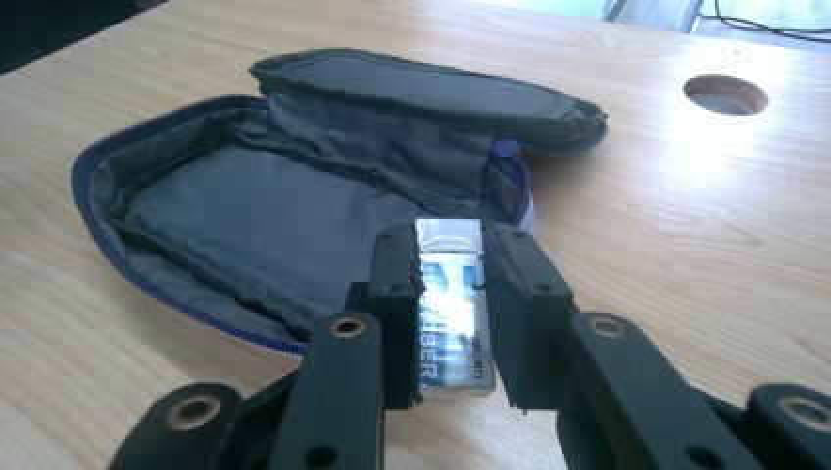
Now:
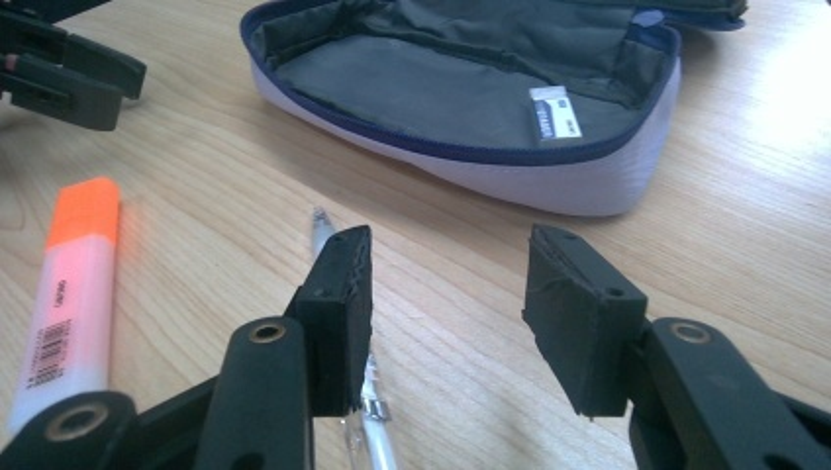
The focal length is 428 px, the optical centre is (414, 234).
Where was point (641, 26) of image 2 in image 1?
[500, 155]
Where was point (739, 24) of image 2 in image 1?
[598, 140]
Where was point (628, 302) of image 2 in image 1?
on the gripper
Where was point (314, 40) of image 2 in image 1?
[178, 159]
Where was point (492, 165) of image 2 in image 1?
hidden
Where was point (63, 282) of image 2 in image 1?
out of view
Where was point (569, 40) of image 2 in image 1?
[437, 160]
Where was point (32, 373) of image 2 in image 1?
out of view
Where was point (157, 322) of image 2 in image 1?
out of view
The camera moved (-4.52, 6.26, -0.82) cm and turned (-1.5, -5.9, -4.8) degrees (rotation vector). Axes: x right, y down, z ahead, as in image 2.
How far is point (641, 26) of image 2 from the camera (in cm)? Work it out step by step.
Match in image 1: (500, 155)
Lens distortion: small
Corrected for the turn = (500, 155) rotated by (1.5, 5.9, 4.8) degrees = (555, 151)
Parallax in y = 151 - 26 = 125 px
Pixels from centre = 151 - 234 = -83 px
Depth = (focal length * move down - pixels from centre * move ahead) / parallax = (428 * 6.26 - (-83) * (-0.82)) / 125 = (2679.28 - 68.06) / 125 = 2611.22 / 125 = 20.9 cm
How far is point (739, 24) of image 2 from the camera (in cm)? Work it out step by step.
Match in image 1: (598, 140)
Lens distortion: small
Corrected for the turn = (598, 140) rotated by (1.5, 5.9, 4.8) degrees = (662, 141)
Parallax in y = 141 - 24 = 117 px
Pixels from centre = 141 - 234 = -93 px
Depth = (focal length * move down - pixels from centre * move ahead) / parallax = (428 * 6.26 - (-93) * (-0.82)) / 117 = (2679.28 - 76.26) / 117 = 2603.02 / 117 = 22.2 cm
